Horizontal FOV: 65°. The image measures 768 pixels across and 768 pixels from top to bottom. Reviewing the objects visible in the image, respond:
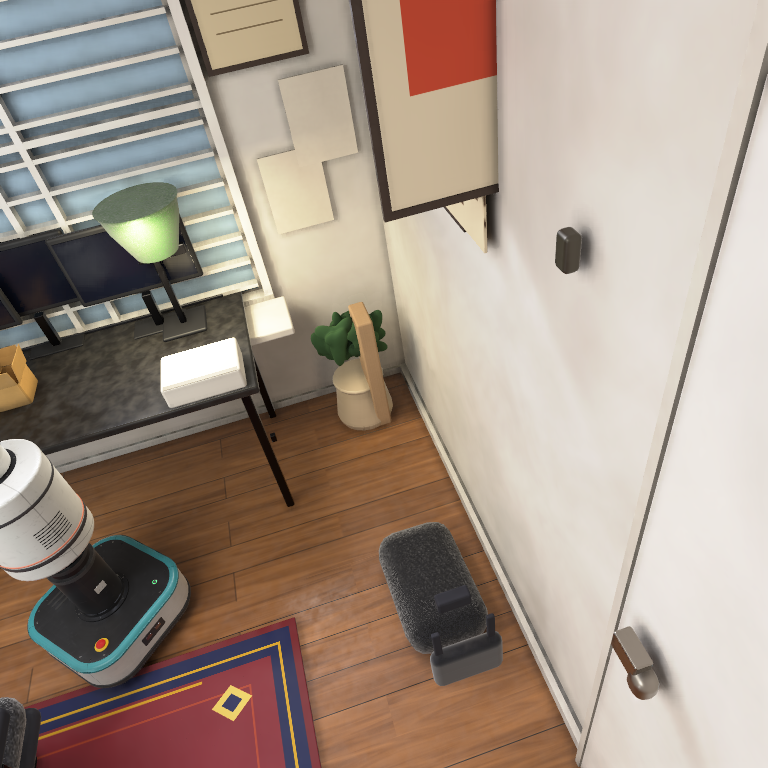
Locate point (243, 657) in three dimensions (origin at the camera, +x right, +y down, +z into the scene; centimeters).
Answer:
(-50.5, 98.4, 216.8)

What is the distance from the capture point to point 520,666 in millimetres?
2028

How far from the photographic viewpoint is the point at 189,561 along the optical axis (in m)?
2.52

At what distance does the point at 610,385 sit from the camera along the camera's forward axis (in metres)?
1.02

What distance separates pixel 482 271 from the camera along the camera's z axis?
150.3 cm

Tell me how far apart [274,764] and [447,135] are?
74.60 inches

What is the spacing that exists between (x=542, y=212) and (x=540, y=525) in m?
0.91

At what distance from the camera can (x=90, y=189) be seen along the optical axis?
7.275 feet

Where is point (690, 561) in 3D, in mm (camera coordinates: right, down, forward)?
(423, 245, 833)

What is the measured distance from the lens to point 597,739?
1532 millimetres

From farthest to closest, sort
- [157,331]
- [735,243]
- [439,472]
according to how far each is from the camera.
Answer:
[439,472]
[157,331]
[735,243]

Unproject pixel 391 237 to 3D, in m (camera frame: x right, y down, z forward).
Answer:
(0.032, -0.617, 2.540)

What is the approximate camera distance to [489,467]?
2.03m

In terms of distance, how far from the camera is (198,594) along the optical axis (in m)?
2.40

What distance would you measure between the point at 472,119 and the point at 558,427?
65.3cm

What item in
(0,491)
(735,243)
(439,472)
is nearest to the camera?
(735,243)

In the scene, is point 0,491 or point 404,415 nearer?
point 0,491

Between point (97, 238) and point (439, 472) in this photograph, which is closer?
point (97, 238)

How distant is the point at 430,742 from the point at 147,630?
1.05 metres

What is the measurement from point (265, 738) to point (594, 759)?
3.351 feet

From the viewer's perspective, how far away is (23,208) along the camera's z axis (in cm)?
219.7

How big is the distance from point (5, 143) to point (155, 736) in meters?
2.06

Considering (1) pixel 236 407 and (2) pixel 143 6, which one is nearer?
(2) pixel 143 6
